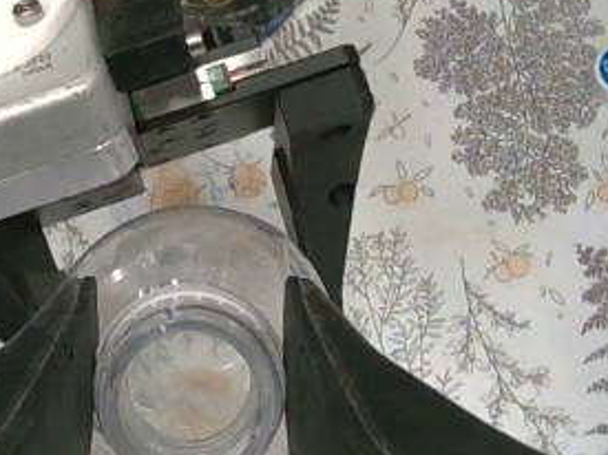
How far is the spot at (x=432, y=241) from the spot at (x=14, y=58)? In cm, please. 30.2 centimetres
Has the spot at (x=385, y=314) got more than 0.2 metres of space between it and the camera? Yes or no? Yes
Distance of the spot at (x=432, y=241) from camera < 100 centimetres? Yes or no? Yes
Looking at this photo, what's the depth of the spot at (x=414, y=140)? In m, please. 0.437 metres
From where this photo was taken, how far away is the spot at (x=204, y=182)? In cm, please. 44.9 centimetres
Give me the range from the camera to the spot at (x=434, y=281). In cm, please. 42.0 centimetres
